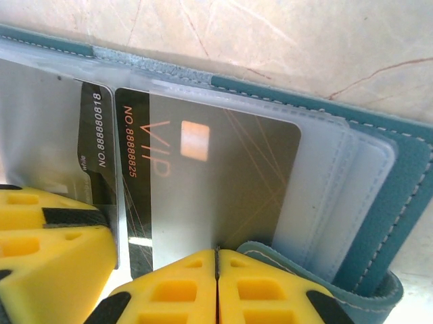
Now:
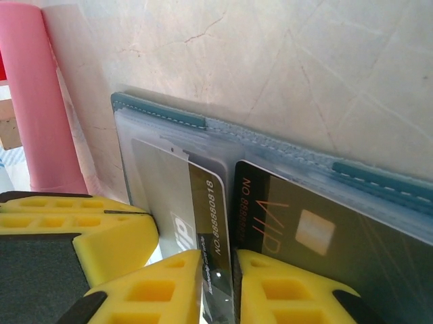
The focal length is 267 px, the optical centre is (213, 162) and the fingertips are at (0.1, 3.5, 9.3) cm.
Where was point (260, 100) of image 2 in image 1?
[137, 20]
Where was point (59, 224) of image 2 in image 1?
out of view
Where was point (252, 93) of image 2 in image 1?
[129, 14]
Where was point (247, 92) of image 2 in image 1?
[126, 14]
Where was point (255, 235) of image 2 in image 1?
[145, 165]
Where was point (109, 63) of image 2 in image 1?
out of view
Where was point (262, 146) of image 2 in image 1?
[151, 71]
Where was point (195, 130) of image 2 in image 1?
[83, 59]
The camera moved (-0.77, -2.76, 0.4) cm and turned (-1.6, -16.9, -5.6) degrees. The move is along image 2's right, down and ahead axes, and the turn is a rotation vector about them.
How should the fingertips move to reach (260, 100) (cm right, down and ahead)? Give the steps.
Match in image 1: (137, 20)
Lens distortion: small
With the camera's turn undone = (137, 20) rotated by (1.6, 16.9, 5.6) degrees = (231, 12)
Shift in y = 12 − 100 = -88 px
Pixels from centre = 12 − 162 = -150 px
Depth = (focal length × move down − pixels from centre × move ahead) / shift = (267 × (-2.76) − (-150) × 0.4) / (-88) = (-736.92 − (-60)) / (-88) = -676.92 / (-88) = 7.7 cm
Right of the camera = (x − centre x) × depth / focal length = (260 − 213) × 7.7 / 267 = 1.4 cm
Down from the camera = (y − centre y) × depth / focal length = (100 − 162) × 7.7 / 267 = -1.8 cm
From the fingertips = (right, down, depth) − fingertips = (1.4, -1.8, 7.7) − (0.1, 3.5, 9.3) = (1.3, -5.3, -1.6) cm
Between the fingers? no
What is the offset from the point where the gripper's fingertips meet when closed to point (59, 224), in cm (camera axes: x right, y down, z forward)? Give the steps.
Match in image 1: out of view, so can't triangulate
Depth ≈ 10.5 cm
Right of the camera = (x − centre x) × depth / focal length = (59 − 213) × 10.5 / 267 = -6.1 cm
Down from the camera = (y − centre y) × depth / focal length = (224 − 162) × 10.5 / 267 = 2.4 cm
From the fingertips = (right, down, depth) − fingertips = (-6.1, 2.4, 10.5) − (0.1, 3.5, 9.3) = (-6.2, -1.1, 1.2) cm
Between the fingers? no
